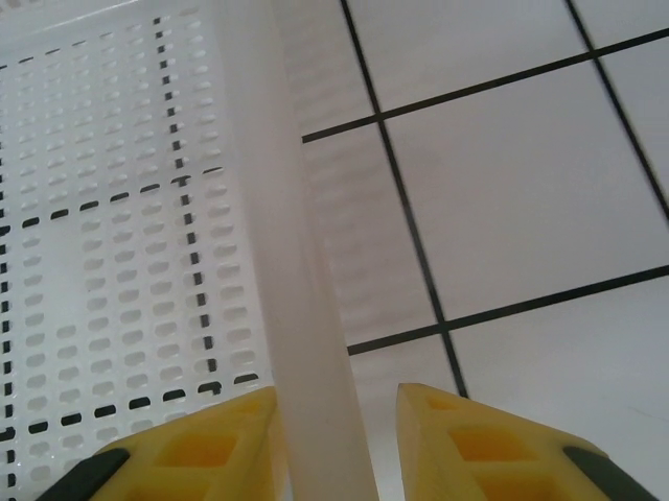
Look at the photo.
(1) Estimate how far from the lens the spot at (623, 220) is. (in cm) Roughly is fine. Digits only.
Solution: 17
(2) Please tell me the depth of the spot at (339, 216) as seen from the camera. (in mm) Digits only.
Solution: 185
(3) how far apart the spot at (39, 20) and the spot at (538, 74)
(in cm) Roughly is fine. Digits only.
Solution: 26
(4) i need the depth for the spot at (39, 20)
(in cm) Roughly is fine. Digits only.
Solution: 22
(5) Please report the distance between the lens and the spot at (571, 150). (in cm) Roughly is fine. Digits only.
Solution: 18
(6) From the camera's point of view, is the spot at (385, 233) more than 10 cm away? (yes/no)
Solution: Yes
